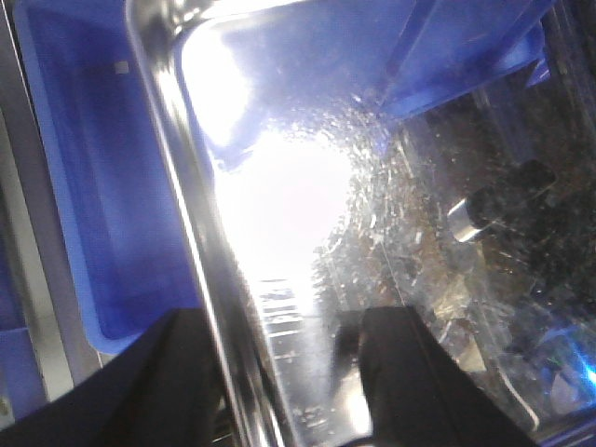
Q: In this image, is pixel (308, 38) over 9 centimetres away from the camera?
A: Yes.
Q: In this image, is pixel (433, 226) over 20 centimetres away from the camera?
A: No.
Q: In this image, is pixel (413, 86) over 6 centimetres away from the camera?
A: Yes.
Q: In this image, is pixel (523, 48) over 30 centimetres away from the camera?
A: No.
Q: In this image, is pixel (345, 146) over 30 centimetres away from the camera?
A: No.
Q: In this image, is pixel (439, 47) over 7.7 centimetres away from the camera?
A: Yes.
